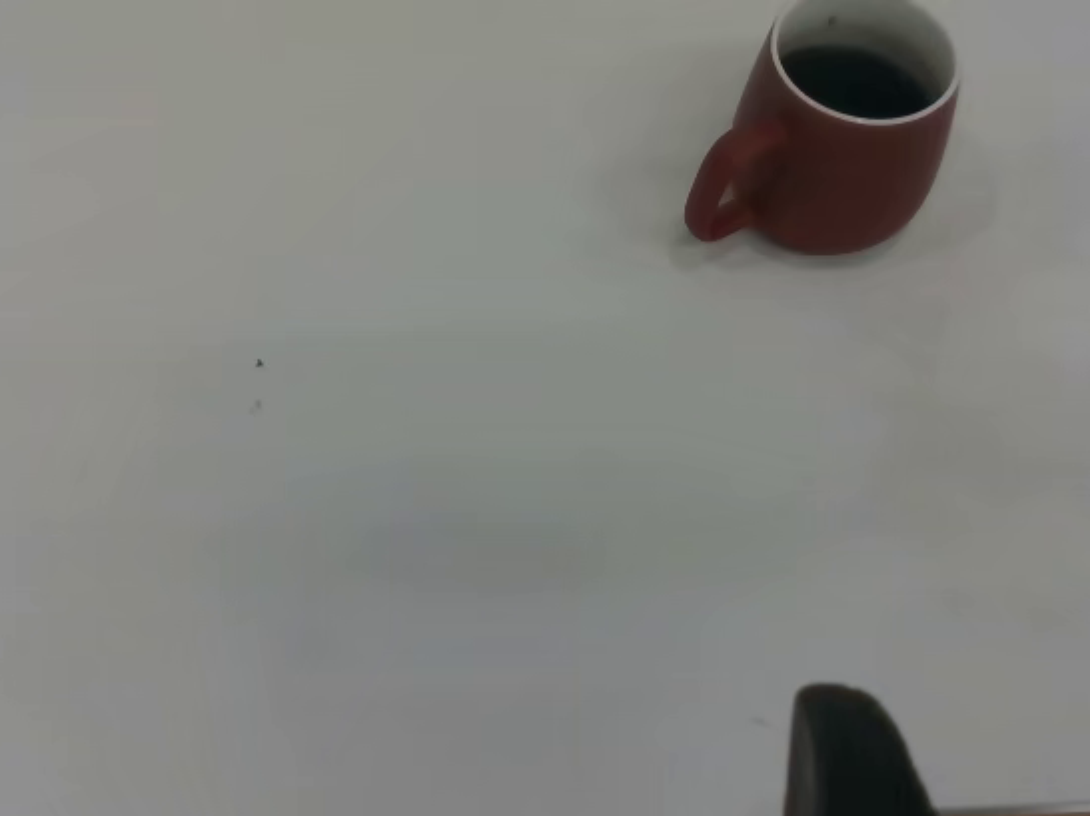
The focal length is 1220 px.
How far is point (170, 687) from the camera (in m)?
0.49
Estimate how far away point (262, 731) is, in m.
0.48
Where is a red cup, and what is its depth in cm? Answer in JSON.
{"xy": [837, 162], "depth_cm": 51.7}
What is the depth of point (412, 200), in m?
0.60
